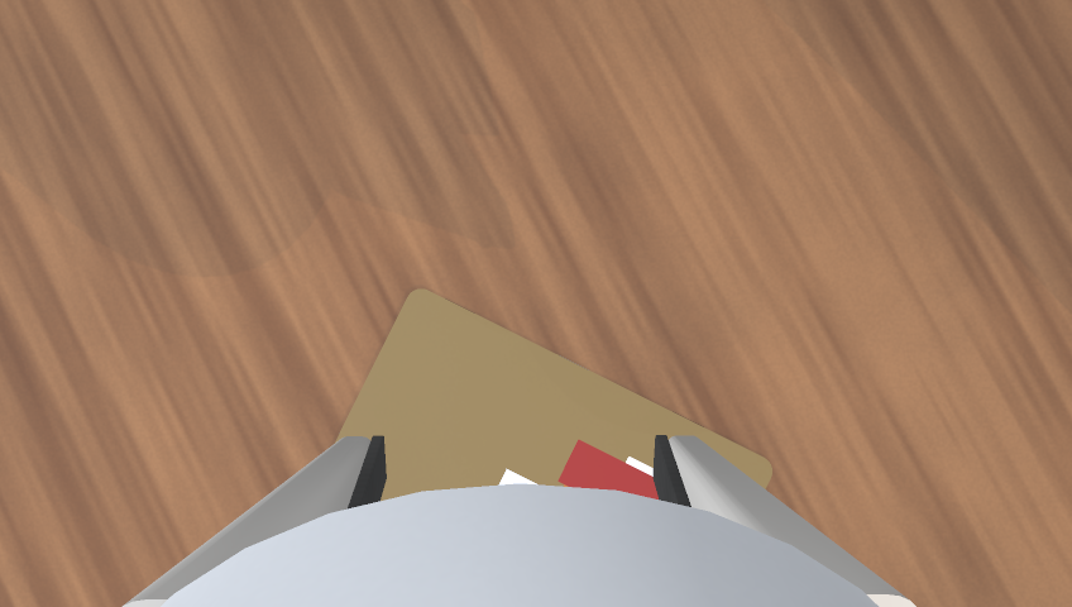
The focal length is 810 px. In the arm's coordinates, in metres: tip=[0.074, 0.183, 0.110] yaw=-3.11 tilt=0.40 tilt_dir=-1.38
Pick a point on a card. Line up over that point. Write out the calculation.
Card: pixel (508, 412)
Spot straight below the gripper: (533, 427)
Error right in the picture ≈ -0.006 m
Error up in the picture ≈ 0.003 m
Picture right, in the arm's axes = (cos(yaw), sin(yaw)) = (cos(-3.11), sin(-3.11)) = (-1.000, -0.032)
Picture up, in the arm's axes = (-sin(yaw), cos(yaw)) = (0.032, -1.000)
Move = error right × picture right + error up × picture up = -0.006 × (-1.000, -0.032) + 0.003 × (0.032, -1.000) = (0.006, -0.003) m
Goal = tip + move = (0.074, 0.183) + (0.006, -0.003) = (0.080, 0.180) m
Distance to move = √(0.006² + (-0.003)²) = 0.007 m
Lined up before moving (within 0.02 m)? 0.007 < 0.02, so yes
